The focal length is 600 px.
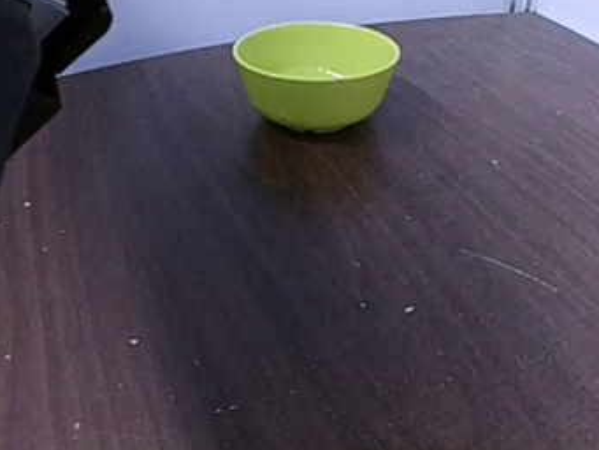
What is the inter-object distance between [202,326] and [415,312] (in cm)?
9.7

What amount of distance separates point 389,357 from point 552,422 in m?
0.074

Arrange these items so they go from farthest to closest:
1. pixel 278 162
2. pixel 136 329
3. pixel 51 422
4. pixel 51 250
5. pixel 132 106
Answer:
pixel 132 106, pixel 278 162, pixel 51 250, pixel 136 329, pixel 51 422

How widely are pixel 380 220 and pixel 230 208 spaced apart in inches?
3.30

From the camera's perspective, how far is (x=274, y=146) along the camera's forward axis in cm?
39.0

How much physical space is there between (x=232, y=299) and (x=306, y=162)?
12.5 centimetres

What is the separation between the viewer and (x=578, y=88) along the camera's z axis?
0.479 meters

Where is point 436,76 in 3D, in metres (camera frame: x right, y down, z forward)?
(0.113, -0.126, 0.484)

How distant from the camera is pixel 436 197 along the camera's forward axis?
342 millimetres

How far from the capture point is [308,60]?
17.39 inches

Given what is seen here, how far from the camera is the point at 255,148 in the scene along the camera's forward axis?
1.270 feet

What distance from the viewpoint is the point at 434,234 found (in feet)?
1.030

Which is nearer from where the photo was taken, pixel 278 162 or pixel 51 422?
pixel 51 422

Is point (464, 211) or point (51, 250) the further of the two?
point (464, 211)

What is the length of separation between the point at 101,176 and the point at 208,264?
0.115m

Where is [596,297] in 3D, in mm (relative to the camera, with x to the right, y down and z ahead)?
(148, 37, 271)

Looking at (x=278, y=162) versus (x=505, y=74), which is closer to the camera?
(x=278, y=162)

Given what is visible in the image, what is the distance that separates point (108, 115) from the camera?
1.412ft

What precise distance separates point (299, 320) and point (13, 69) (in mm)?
208

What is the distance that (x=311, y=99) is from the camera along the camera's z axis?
1.185ft

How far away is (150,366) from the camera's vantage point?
0.246 meters

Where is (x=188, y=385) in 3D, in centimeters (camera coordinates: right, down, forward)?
(-4.7, 6.5, 23.8)

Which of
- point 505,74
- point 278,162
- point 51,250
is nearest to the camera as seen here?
point 51,250
